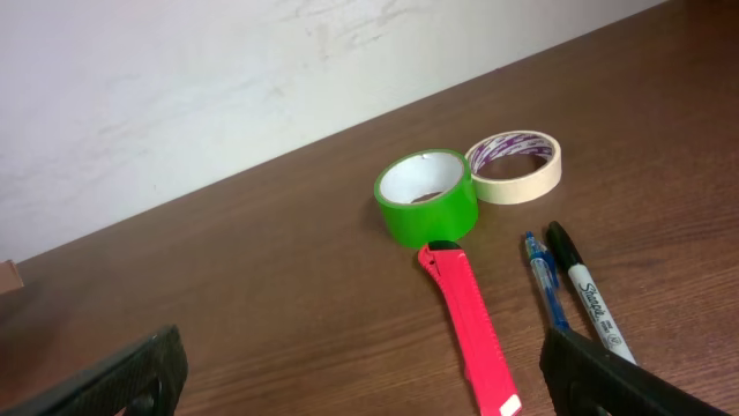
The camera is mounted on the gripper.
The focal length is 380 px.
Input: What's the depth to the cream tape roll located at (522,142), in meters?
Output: Approximately 0.390 m.
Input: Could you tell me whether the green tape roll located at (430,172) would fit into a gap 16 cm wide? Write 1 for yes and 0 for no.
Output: 1
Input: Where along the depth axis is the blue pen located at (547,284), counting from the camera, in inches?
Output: Approximately 10.4 in.
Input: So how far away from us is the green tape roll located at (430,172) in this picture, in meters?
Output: Approximately 0.378 m.
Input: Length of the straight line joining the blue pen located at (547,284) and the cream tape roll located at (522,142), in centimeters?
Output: Approximately 17.9 cm.
